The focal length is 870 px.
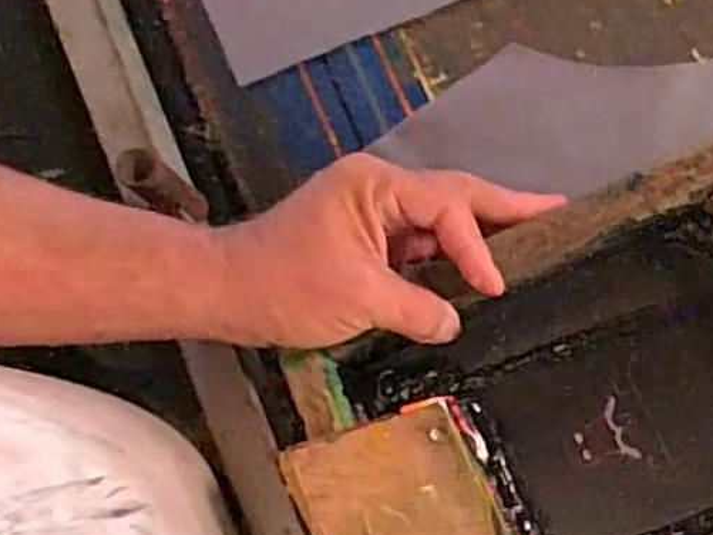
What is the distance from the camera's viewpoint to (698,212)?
0.419 metres

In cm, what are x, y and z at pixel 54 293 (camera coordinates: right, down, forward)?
(-13.0, 1.4, 42.6)

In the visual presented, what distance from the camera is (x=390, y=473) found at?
41.0cm

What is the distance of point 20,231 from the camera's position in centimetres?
42.4

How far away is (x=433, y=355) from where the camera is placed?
45.8cm

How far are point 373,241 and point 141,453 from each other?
14.7 cm

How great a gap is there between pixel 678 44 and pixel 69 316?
35.6 cm

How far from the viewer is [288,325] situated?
415mm

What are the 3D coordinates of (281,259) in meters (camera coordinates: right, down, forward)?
(-0.031, -0.002, 0.410)

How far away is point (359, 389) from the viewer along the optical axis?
1.518 feet

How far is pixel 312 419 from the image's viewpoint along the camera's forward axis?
439 mm

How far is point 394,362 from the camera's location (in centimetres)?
46.0

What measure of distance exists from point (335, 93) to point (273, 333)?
0.180 m

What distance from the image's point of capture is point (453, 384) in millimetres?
459

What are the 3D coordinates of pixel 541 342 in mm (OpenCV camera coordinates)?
(100, 40, 451)
